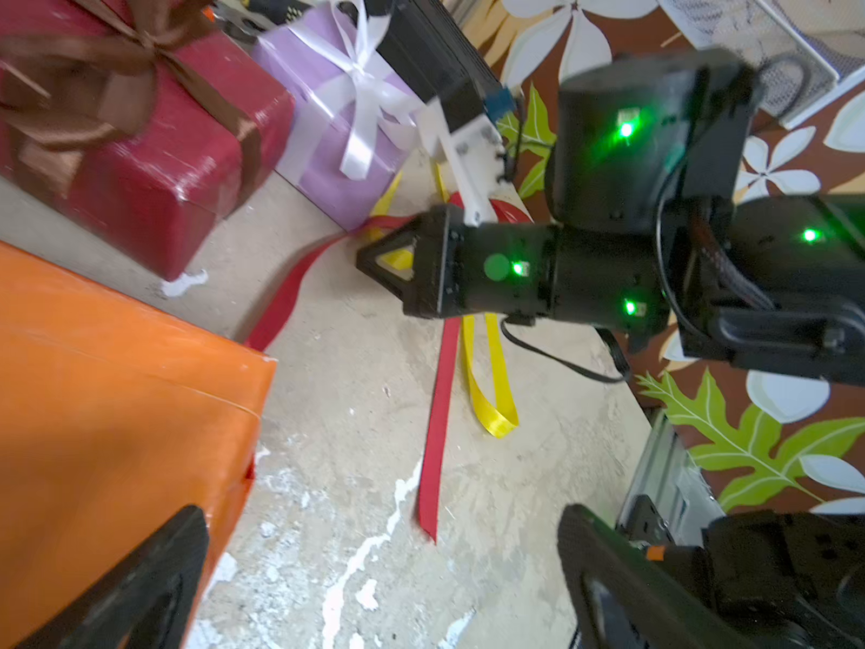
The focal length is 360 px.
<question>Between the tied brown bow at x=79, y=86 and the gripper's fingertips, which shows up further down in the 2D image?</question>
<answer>The gripper's fingertips</answer>
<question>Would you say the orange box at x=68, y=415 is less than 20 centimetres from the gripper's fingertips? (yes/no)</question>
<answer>Yes</answer>
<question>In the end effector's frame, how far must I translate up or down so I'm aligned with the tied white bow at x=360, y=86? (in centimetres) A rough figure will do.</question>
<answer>11 up</answer>
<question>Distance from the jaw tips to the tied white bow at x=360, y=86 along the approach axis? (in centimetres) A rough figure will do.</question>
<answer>28</answer>
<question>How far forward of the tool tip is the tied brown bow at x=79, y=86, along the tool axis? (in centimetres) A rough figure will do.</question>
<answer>13</answer>
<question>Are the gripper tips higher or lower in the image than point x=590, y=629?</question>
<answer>Higher</answer>
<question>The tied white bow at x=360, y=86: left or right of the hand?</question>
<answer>left</answer>
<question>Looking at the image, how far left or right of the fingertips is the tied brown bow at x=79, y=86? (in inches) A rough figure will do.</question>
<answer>6 left</answer>
